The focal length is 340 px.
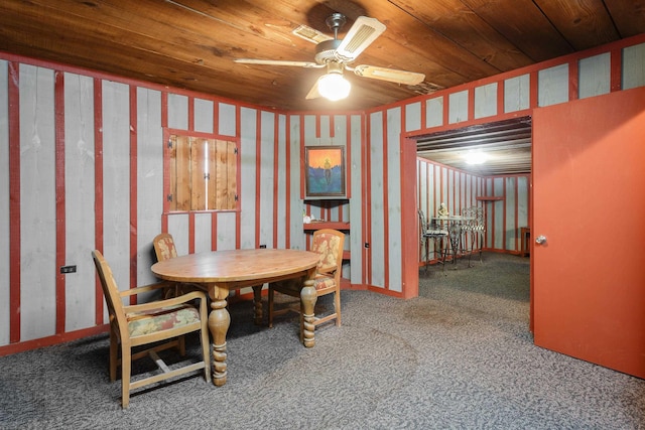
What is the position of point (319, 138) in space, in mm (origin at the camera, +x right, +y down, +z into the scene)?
(-38, -1143, 5047)

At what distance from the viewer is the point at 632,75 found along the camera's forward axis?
2.71m

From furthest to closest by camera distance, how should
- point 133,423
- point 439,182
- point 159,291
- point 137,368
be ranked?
point 439,182
point 159,291
point 137,368
point 133,423

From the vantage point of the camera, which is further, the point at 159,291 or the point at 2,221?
the point at 159,291

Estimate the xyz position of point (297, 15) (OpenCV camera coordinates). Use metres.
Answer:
(-0.18, -1.42, 2.41)

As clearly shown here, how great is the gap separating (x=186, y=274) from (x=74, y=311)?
5.85 feet

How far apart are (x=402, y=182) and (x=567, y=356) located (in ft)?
8.48

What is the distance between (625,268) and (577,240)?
0.35m

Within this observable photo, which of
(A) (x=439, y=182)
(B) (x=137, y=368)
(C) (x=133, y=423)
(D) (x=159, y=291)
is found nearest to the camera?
(C) (x=133, y=423)

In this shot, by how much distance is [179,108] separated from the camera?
4.00 m

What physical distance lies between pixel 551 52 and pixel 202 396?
396 centimetres

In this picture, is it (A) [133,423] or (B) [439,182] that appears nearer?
(A) [133,423]

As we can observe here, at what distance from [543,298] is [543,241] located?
1.66 ft

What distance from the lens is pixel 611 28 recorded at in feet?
8.46

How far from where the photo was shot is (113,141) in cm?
353

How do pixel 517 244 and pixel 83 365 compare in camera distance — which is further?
pixel 517 244

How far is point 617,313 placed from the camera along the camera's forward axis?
2.54m

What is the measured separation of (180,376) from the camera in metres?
2.52

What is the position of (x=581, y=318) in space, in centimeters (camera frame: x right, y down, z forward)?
(209, 84, 273)

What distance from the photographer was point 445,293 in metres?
4.88

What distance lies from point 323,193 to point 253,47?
2.44 m

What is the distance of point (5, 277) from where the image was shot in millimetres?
2967

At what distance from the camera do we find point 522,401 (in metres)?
2.17
